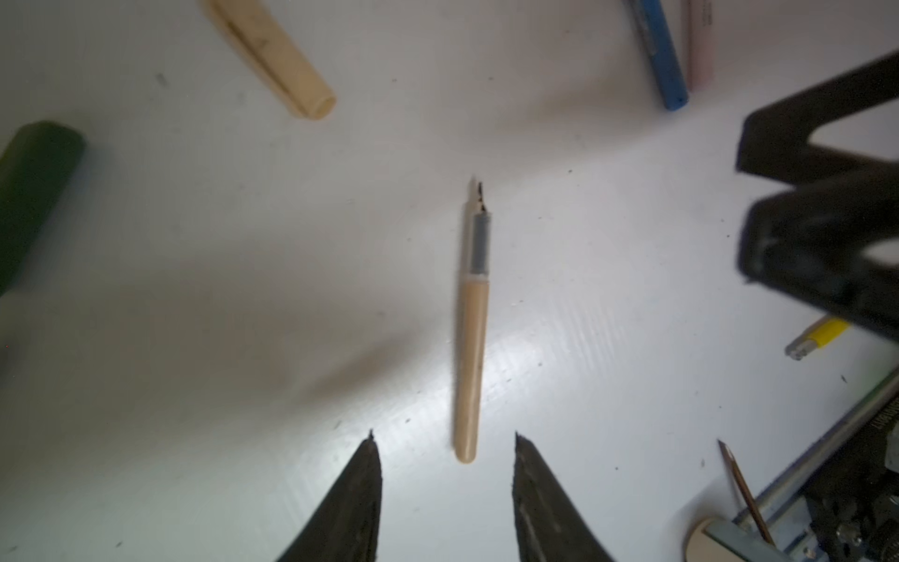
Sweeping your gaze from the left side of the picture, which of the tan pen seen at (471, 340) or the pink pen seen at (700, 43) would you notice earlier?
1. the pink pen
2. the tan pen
2. the tan pen
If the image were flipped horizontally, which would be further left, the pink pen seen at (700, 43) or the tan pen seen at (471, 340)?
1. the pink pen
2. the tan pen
1. the pink pen
